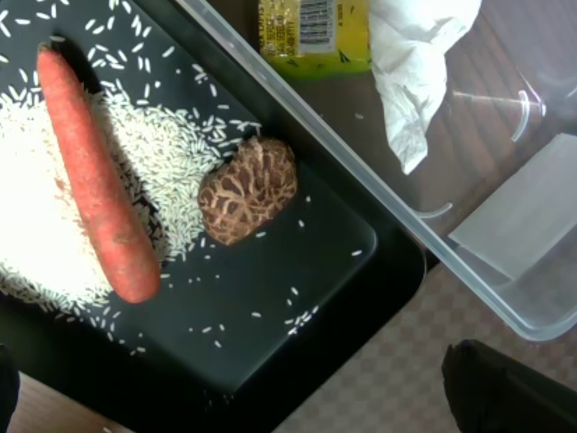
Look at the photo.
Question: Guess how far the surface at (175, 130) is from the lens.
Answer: ~0.236 m

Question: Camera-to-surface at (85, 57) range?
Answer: ~0.210 m

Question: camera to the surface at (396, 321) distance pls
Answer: ~0.333 m

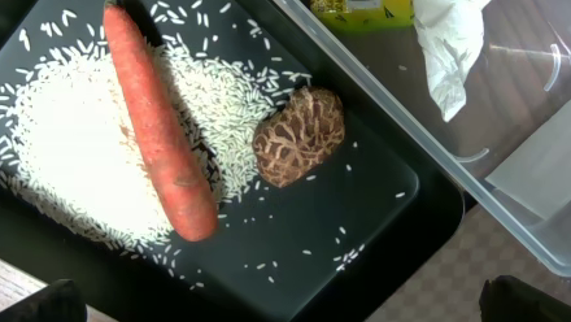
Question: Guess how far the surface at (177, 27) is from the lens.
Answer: ~0.226 m

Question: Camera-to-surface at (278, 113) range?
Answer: ~0.253 m

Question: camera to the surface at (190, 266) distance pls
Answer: ~0.282 m

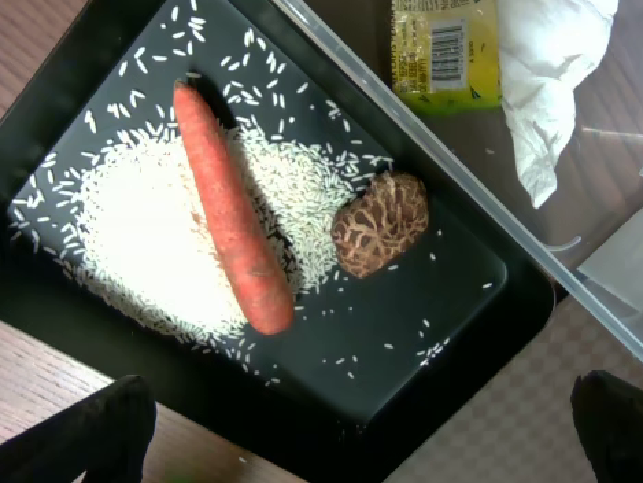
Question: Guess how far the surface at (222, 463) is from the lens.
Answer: ~0.313 m

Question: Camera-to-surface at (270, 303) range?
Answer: ~0.239 m

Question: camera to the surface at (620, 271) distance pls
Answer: ~0.250 m

